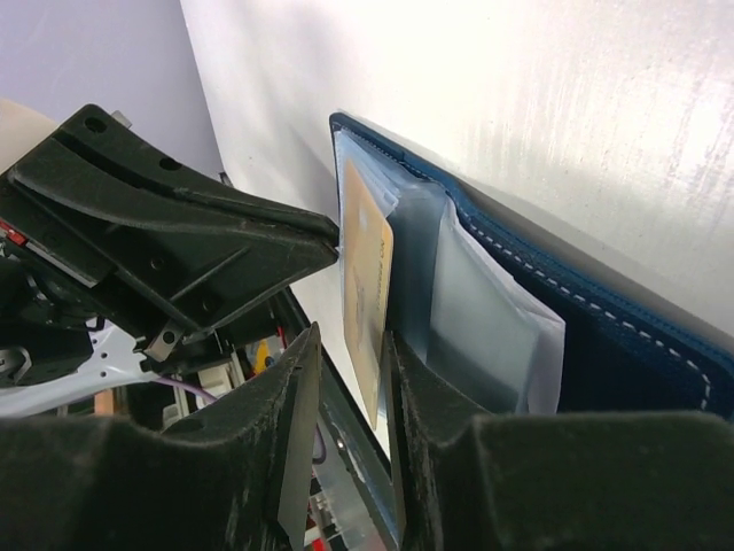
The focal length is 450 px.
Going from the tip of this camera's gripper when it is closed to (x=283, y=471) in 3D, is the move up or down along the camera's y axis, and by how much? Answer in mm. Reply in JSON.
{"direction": "down", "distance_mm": 17}

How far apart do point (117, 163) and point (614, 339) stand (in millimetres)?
188

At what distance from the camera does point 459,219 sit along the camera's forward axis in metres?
0.11

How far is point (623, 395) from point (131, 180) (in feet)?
0.62

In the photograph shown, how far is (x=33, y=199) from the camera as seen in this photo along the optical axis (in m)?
0.17

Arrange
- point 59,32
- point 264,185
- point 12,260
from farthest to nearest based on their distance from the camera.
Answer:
point 59,32
point 264,185
point 12,260

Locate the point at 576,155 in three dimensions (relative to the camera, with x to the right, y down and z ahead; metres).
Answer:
(0.037, -0.022, 0.080)

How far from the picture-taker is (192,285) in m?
0.20

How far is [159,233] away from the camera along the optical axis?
0.19 metres

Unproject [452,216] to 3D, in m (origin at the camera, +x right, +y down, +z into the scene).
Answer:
(0.021, -0.016, 0.114)

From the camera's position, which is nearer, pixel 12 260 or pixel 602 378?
pixel 602 378

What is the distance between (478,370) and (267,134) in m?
0.26

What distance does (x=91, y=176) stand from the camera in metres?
0.17

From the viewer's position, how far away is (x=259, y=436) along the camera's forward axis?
0.07m

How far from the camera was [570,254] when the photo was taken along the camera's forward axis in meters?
0.09

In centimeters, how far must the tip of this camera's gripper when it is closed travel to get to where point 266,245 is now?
6.0

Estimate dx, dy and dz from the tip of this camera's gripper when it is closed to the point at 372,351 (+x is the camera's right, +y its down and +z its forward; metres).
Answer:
(0.007, 0.006, 0.007)

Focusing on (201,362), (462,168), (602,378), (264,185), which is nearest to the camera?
(602,378)

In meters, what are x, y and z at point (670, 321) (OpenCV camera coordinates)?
(0.049, 0.007, 0.073)

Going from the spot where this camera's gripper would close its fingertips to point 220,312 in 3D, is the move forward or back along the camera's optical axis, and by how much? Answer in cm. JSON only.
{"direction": "forward", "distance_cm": 6.0}

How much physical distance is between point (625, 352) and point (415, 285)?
62mm

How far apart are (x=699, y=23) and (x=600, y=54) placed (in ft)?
0.05

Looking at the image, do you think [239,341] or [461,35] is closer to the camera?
[461,35]

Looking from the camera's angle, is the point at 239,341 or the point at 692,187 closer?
the point at 692,187

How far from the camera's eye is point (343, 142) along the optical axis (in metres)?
0.16

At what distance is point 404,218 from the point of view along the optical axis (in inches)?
4.87

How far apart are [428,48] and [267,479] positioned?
10.3 cm
